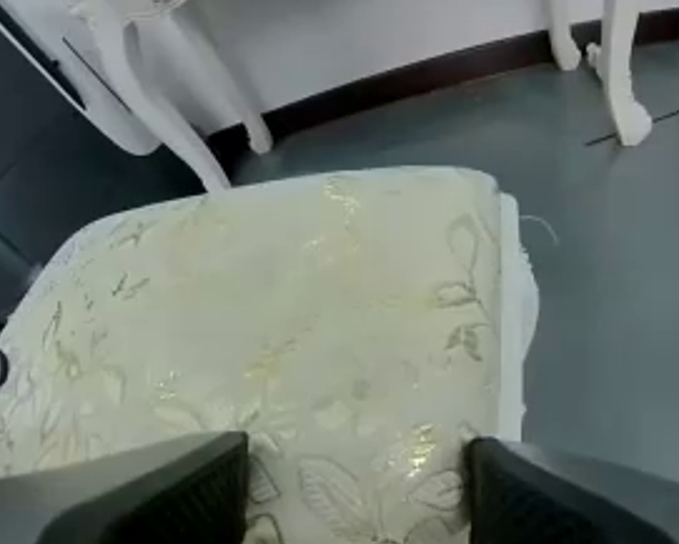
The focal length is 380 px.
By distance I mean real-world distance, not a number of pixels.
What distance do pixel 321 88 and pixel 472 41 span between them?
46.6cm

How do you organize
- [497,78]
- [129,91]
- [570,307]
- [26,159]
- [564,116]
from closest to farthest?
[570,307], [26,159], [129,91], [564,116], [497,78]

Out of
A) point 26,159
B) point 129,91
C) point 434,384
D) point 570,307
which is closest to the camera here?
point 434,384

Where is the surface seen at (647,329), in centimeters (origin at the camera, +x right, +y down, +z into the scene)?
(44.5, 8.7, 45.3)

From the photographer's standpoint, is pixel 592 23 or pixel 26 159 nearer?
pixel 26 159

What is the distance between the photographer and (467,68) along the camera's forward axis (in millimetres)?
989

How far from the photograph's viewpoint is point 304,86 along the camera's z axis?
1.095 meters

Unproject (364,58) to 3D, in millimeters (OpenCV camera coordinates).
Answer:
(68, -617, 1009)

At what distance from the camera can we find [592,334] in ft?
1.599

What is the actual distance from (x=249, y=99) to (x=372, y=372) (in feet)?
3.802

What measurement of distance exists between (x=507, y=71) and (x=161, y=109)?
93.6 centimetres

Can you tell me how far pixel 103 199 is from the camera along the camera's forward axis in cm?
75.2

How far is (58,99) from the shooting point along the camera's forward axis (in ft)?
2.175

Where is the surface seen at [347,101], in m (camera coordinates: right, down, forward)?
(0.020, -0.529, 1.116)

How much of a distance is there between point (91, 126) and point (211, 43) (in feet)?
1.360

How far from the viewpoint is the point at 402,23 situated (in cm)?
91.6

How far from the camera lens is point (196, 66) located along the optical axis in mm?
988

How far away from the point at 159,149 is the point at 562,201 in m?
0.942

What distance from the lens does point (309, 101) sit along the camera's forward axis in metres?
1.129

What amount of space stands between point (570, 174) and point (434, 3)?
59.2 centimetres

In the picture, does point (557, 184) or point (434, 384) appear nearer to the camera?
point (434, 384)

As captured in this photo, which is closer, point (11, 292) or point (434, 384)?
point (434, 384)

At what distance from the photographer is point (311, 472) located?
0.099 metres
